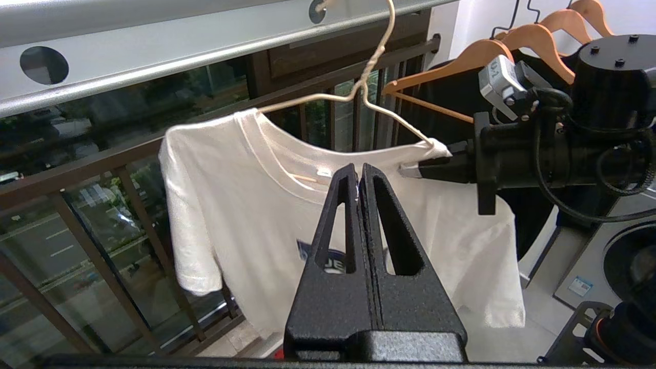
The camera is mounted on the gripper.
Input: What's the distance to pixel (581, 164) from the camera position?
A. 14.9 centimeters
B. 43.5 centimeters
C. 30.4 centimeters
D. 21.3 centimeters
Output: C.
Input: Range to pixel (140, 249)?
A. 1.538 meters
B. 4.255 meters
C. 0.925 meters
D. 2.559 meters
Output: C.
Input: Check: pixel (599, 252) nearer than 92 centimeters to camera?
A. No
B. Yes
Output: A.
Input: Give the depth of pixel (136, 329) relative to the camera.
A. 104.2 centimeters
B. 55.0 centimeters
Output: A.
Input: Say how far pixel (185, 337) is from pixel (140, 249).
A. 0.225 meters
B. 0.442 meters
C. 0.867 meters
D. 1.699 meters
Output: B.
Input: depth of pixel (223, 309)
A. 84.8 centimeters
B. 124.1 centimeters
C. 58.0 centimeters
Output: B.
